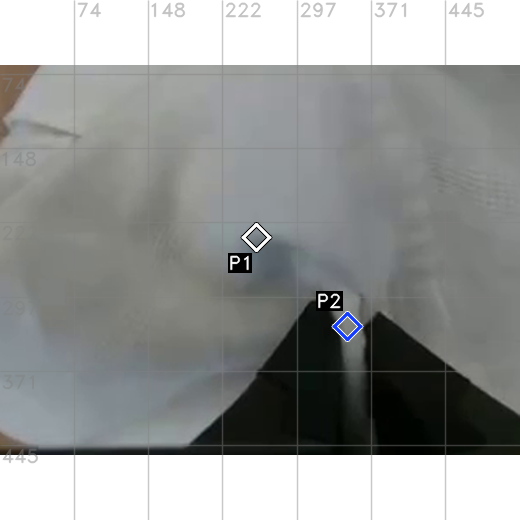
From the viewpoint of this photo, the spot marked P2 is 9.3 centimeters away.
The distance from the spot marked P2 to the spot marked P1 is 2.4 centimeters.
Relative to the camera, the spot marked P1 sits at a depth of 10.4 centimeters.
